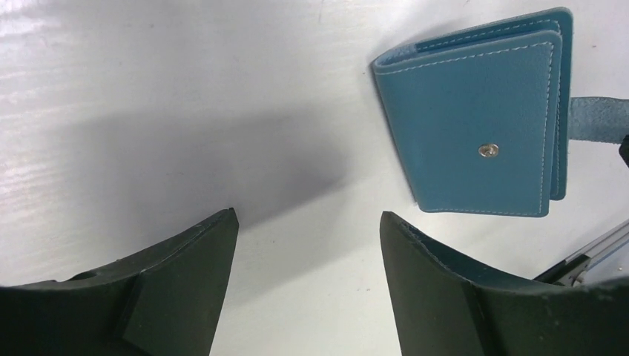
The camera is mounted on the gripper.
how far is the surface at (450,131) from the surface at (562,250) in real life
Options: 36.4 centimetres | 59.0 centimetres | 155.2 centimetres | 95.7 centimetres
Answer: 36.4 centimetres
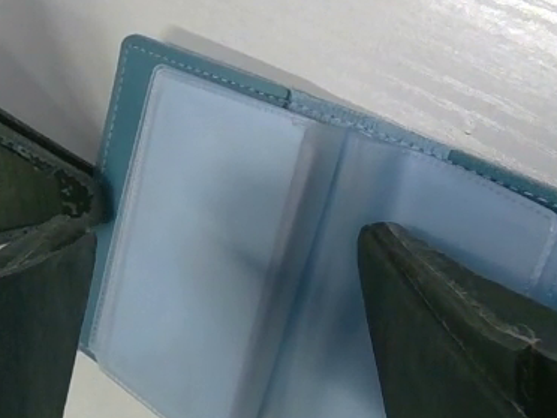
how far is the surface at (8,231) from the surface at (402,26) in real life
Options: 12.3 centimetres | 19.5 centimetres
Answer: 12.3 centimetres
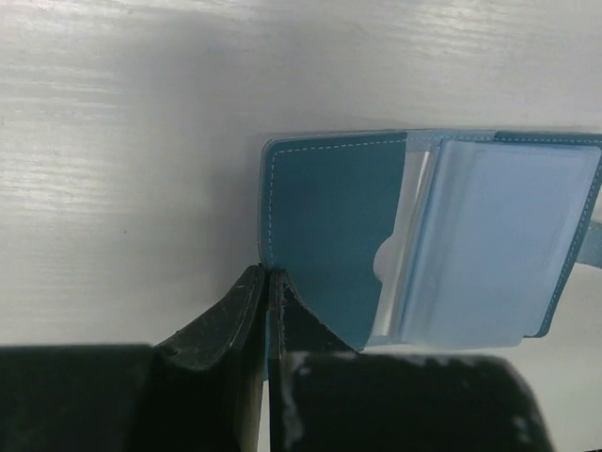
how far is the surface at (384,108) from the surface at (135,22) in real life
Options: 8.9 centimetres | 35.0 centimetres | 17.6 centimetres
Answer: 8.9 centimetres
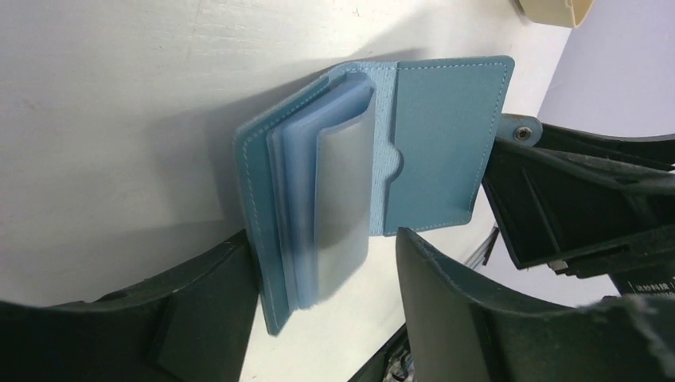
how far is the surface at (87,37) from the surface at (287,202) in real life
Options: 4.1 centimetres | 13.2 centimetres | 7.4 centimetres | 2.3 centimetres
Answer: 7.4 centimetres
